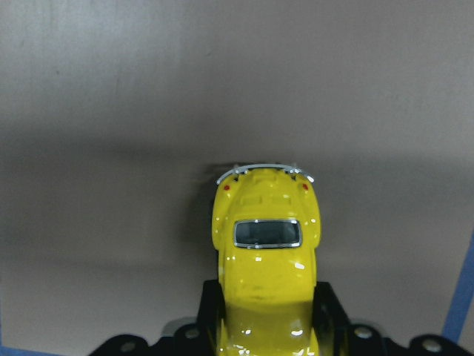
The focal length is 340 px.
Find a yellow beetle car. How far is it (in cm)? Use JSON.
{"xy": [265, 211], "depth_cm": 14.2}
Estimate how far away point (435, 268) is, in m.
0.179
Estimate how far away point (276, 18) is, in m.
0.152
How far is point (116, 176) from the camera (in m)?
0.171
